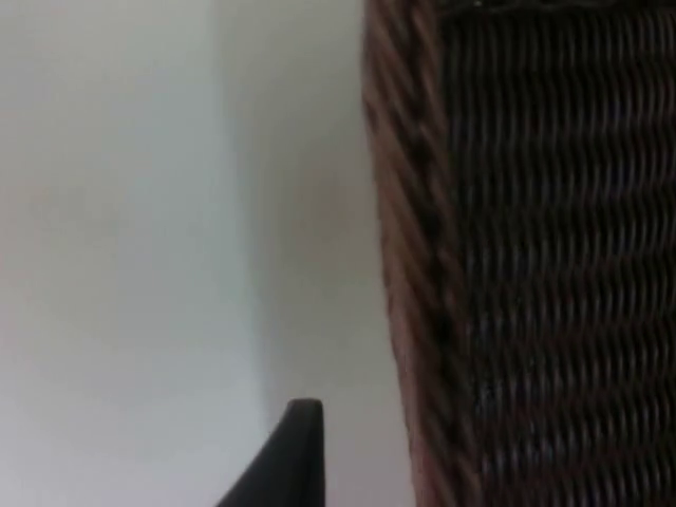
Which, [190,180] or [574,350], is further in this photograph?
[574,350]

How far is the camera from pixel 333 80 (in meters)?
0.22

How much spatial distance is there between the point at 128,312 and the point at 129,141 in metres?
0.05

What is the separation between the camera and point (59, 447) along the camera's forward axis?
191 millimetres

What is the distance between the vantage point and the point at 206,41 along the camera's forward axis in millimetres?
205

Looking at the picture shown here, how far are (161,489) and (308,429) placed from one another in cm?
9.1

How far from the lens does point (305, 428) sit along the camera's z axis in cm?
13.2

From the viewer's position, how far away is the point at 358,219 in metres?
0.22

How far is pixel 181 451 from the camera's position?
7.94 inches

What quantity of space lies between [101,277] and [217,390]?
0.05 metres

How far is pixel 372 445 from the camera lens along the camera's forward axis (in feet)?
0.73

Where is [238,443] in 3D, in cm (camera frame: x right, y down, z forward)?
(-3.3, 5.7, 20.7)

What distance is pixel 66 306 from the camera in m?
0.19

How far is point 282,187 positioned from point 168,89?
0.05 meters

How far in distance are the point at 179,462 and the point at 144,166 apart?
3.61 inches

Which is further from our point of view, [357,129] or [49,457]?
[357,129]

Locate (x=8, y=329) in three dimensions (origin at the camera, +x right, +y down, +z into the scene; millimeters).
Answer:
(-95, 18, 187)

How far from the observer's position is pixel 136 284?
198 mm

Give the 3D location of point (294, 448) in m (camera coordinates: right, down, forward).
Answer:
(-0.009, 0.035, 0.125)

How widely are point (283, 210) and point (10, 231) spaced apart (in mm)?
80

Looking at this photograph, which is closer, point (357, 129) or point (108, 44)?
point (108, 44)
